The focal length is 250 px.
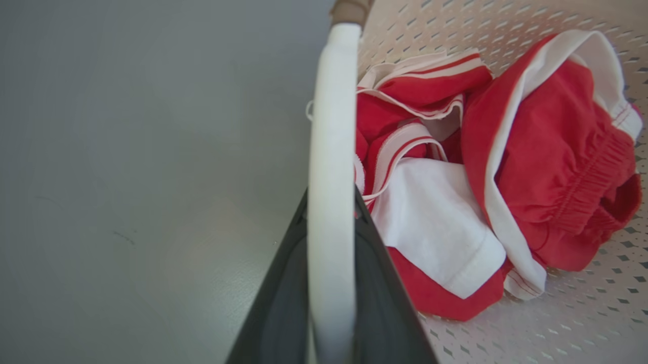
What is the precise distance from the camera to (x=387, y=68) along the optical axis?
173 mm

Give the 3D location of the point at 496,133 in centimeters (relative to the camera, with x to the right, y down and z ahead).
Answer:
(9.7, -2.3, 13.6)

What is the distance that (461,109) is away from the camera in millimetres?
169

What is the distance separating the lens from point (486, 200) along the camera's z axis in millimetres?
146

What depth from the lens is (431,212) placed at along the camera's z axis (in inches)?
6.20

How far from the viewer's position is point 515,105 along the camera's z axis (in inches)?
5.25

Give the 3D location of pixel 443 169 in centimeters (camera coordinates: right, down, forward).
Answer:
(7.7, -0.3, 15.9)

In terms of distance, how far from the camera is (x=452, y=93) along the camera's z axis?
0.168 meters

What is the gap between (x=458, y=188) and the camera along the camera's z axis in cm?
15.8

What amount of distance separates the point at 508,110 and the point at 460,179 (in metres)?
0.048

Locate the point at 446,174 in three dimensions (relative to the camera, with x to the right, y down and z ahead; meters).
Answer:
(0.080, 0.000, 0.159)

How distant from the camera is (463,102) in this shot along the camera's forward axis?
6.75 inches

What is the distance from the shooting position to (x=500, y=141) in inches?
5.33
